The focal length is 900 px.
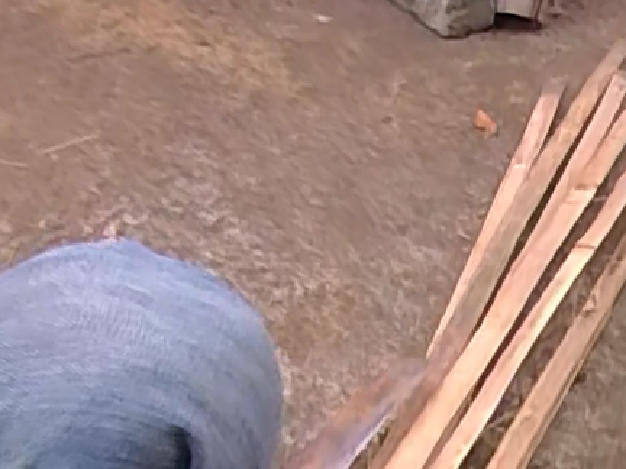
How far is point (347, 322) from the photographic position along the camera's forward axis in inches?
33.13

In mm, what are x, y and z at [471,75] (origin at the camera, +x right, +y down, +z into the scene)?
(204, -203, 1147)

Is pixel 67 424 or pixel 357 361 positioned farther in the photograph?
pixel 357 361

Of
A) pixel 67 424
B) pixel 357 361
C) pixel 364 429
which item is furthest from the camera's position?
pixel 357 361

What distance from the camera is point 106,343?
0.889ft

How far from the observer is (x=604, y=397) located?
29.68 inches

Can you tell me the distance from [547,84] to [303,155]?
0.335 metres

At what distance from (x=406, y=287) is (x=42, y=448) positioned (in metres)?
0.628

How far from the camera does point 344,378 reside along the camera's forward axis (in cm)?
79.3

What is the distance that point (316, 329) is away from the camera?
0.837 metres

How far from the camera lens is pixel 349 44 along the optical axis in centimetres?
120.7

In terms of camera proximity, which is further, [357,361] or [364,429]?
[357,361]

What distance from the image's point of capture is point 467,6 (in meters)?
1.184

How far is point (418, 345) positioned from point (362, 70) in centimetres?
48.1

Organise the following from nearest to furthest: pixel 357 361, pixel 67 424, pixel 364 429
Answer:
pixel 67 424 → pixel 364 429 → pixel 357 361

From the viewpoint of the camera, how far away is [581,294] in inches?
32.70

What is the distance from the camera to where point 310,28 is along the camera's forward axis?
123.0 centimetres

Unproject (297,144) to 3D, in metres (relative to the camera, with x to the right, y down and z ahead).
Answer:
(-0.015, -0.105, 1.065)

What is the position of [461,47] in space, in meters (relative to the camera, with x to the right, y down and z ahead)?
(0.197, -0.247, 1.184)

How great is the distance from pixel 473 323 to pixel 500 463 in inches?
6.17

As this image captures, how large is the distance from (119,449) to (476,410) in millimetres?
482

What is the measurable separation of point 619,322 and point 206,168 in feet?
1.572
